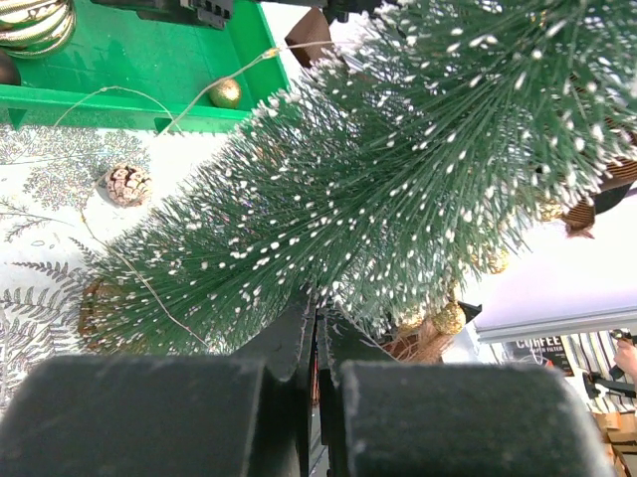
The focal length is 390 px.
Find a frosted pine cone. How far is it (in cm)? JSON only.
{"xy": [129, 184], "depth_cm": 35.6}
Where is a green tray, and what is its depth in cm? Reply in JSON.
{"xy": [166, 62], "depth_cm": 44.1}
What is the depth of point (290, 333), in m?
0.09
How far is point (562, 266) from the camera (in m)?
0.81
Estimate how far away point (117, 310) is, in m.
0.19
